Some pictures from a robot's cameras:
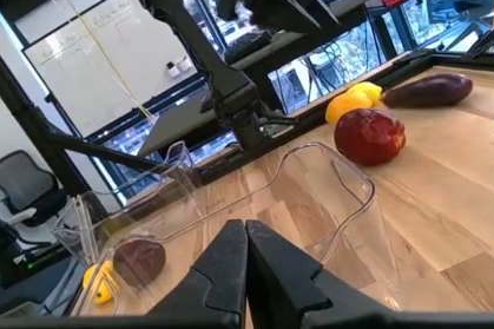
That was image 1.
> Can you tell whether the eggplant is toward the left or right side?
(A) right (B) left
(A)
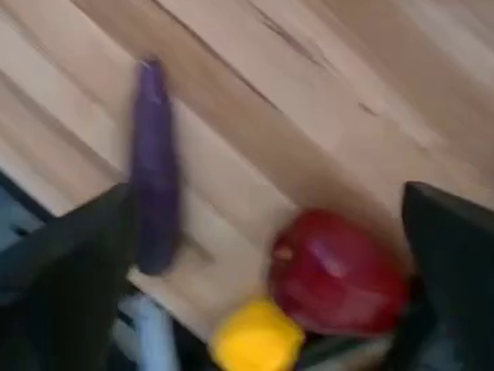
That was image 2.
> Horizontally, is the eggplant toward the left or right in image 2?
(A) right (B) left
(B)
